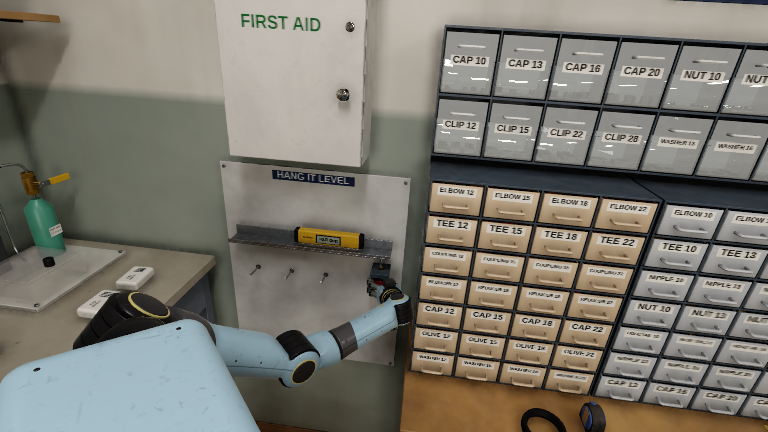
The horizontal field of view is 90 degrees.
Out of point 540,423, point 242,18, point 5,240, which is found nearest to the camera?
point 242,18

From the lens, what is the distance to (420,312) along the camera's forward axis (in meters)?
1.048

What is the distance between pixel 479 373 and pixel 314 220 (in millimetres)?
678

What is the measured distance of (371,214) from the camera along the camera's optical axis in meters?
1.209

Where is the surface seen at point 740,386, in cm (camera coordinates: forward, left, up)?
(101.9, -94.4, -45.1)

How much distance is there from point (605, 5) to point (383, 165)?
0.683 meters

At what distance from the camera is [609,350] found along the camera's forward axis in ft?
3.366

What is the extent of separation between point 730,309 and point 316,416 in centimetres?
145.8

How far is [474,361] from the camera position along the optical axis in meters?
1.091

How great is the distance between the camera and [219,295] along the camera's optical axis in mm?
1426

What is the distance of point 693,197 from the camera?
0.884m

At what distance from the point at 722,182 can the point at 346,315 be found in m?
1.177

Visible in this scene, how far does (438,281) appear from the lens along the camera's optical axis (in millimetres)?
1002

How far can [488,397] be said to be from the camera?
1.070m

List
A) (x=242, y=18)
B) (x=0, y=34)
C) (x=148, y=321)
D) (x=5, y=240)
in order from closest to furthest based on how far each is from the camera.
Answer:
(x=148, y=321) → (x=242, y=18) → (x=0, y=34) → (x=5, y=240)

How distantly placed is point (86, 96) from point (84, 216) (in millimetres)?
434

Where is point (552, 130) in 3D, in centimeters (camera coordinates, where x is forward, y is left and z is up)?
(95.2, -41.7, 21.2)

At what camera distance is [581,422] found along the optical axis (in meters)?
1.014

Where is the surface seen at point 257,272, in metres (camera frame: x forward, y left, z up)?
(1.350, 0.444, -0.198)

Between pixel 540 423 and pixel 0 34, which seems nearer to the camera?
pixel 540 423

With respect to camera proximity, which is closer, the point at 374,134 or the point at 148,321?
the point at 148,321

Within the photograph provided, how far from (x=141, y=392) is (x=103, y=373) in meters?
0.055
